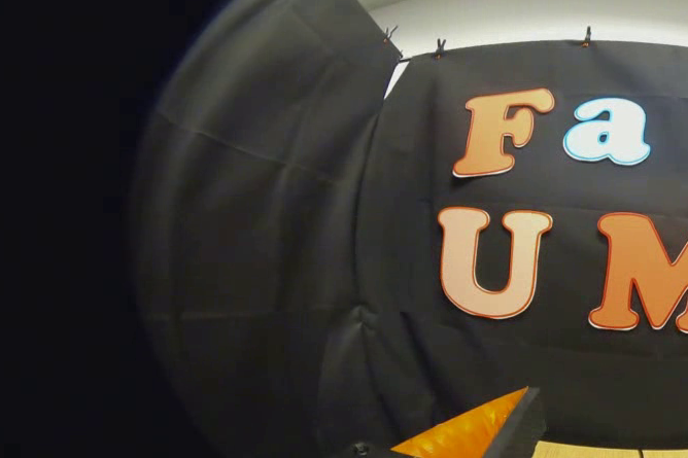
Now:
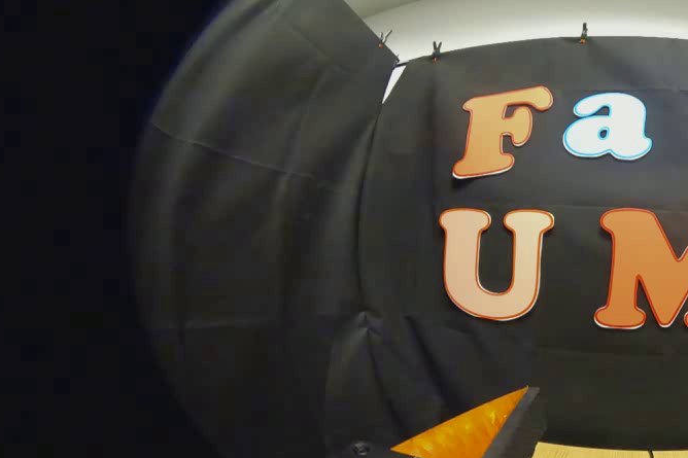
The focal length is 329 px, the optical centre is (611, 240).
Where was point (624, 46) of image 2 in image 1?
[626, 52]
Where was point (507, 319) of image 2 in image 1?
[502, 318]
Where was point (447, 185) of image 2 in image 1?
[447, 183]
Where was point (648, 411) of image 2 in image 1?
[638, 410]
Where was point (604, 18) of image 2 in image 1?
[606, 21]
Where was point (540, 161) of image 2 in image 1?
[539, 162]
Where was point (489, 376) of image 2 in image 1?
[483, 373]
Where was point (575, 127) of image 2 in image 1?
[575, 130]
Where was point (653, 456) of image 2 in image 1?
[643, 454]
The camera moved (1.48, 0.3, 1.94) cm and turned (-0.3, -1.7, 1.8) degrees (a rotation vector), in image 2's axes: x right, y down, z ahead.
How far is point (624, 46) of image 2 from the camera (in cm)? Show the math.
In image 1: (626, 52)
Lens distortion: too large to triangulate
Estimated depth ≈ 94.2 cm
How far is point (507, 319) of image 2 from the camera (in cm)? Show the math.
In image 1: (502, 318)
Lens distortion: too large to triangulate
Estimated depth ≈ 75.7 cm
